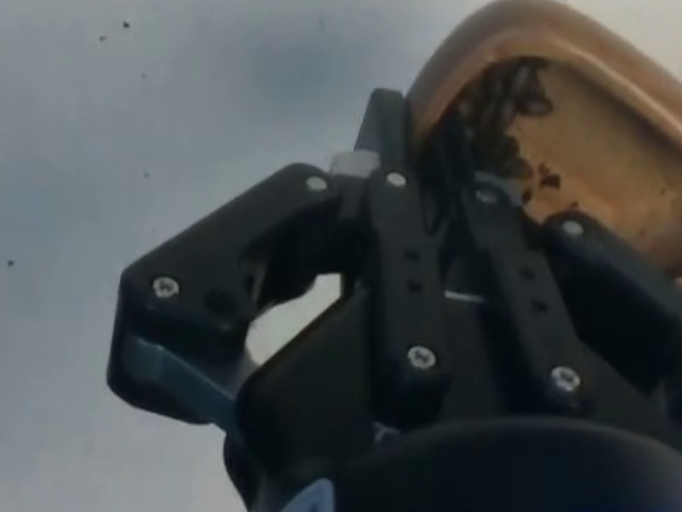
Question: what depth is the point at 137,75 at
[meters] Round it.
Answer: 0.37 m.

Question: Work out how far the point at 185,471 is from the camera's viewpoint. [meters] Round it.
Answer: 0.48 m.

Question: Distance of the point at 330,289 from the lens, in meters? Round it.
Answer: 0.43 m.

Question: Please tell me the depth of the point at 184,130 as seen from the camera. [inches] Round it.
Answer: 15 in.

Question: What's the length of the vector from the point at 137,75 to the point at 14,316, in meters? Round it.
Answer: 0.12 m.

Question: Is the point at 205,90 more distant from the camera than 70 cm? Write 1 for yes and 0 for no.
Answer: 0

